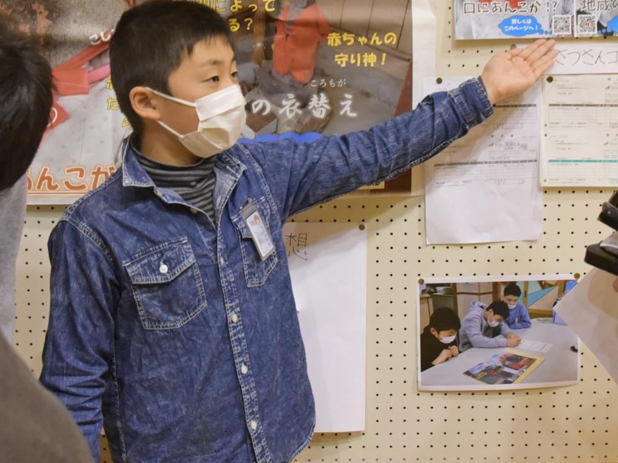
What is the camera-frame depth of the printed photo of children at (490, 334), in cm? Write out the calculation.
Opposite edges: (418, 337), (578, 338)
Physical size across the view: about 35.8 cm
Size in pixels = sqrt((578 - 418)^2 + (338 - 337)^2) = 160 px
Focal length: about 850 px
Distance from the camera = focal length * physical size / size in pixels = 850 * 35.8 / 160 = 190.2 cm
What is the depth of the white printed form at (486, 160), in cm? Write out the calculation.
Opposite edges: (534, 84), (534, 240)
Physical size across the view: about 34.4 cm
Size in pixels = 240 - 84 = 156 px
Distance from the camera = focal length * physical size / size in pixels = 850 * 34.4 / 156 = 187.4 cm
